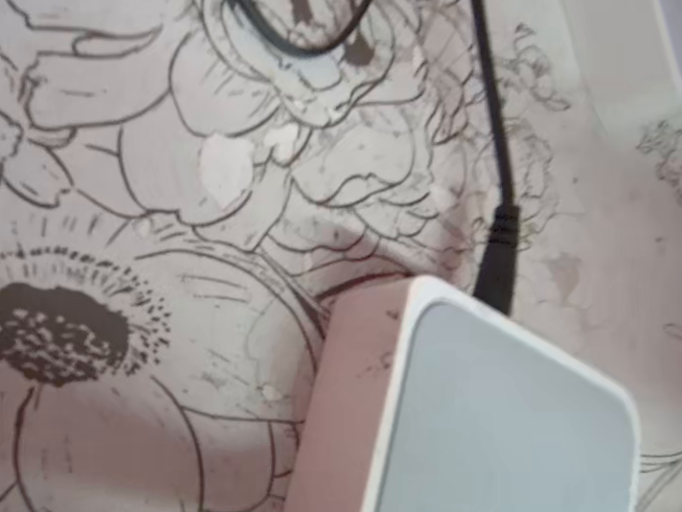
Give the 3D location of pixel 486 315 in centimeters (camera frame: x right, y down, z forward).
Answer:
(2.5, 1.1, 12.2)

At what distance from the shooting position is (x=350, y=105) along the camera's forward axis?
0.463 ft

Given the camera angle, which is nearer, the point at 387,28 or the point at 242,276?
the point at 242,276

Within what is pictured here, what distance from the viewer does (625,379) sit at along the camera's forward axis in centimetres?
18.5

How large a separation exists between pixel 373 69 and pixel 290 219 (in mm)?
40

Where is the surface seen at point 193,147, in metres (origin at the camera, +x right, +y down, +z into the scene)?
(-0.028, -0.018, 0.117)

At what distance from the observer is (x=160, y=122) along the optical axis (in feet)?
0.37

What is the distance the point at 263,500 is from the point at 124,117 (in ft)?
0.22

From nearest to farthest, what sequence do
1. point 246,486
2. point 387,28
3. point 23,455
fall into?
point 23,455
point 246,486
point 387,28

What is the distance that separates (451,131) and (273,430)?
3.13 inches

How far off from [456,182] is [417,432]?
0.07 metres

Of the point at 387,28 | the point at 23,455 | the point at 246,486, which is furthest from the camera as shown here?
the point at 387,28

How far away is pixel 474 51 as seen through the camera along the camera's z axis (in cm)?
16.8

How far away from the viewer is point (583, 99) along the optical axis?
192 mm

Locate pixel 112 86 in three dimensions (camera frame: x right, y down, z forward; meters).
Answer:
(-0.040, -0.027, 0.109)

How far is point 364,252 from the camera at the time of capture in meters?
0.14

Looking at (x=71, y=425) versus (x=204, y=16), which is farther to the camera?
(x=204, y=16)

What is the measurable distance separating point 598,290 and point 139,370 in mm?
128

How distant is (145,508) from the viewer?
10.1 centimetres

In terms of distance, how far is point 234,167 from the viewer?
4.78 inches

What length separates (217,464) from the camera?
0.360 feet

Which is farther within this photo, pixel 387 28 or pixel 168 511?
pixel 387 28

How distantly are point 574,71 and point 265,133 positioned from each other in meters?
0.10
